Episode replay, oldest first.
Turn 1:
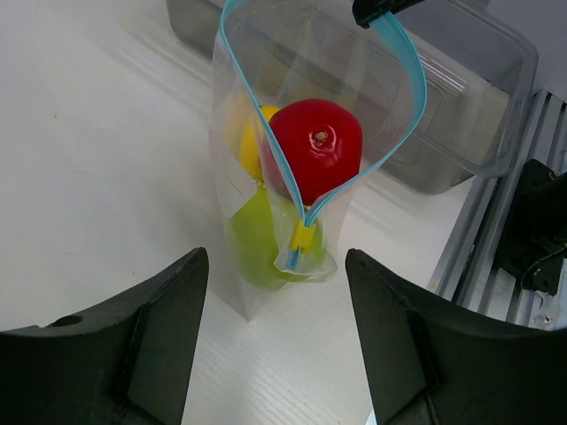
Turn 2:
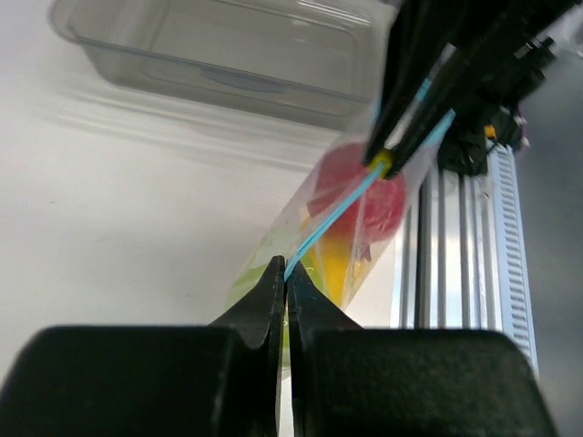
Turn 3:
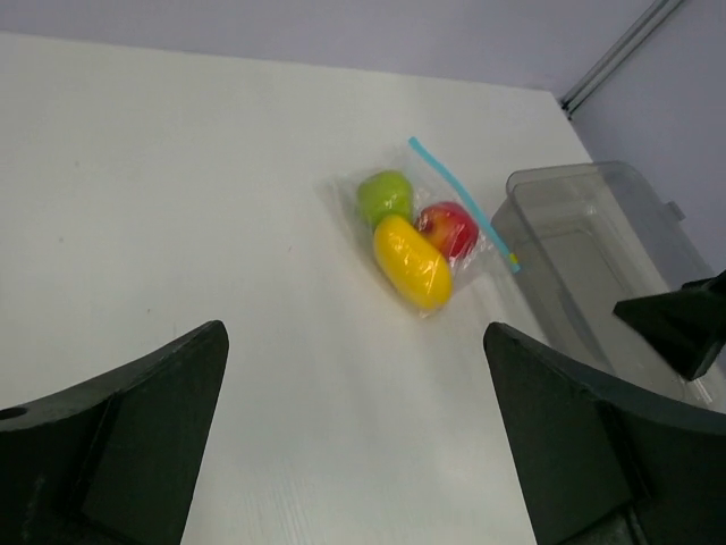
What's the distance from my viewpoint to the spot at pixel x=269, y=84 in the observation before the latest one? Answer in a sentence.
The camera is separated from the spot at pixel x=269, y=84 in the observation before the latest one by 14.5 inches.
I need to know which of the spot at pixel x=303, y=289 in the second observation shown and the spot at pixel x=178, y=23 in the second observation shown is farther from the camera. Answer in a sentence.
Of the pair the spot at pixel x=303, y=289 in the second observation shown and the spot at pixel x=178, y=23 in the second observation shown, the one farther out is the spot at pixel x=178, y=23 in the second observation shown.
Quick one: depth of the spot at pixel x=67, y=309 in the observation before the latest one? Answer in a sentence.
From the lens, the spot at pixel x=67, y=309 in the observation before the latest one is about 13.0 inches away.
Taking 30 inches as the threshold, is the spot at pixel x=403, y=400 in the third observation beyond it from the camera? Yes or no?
no
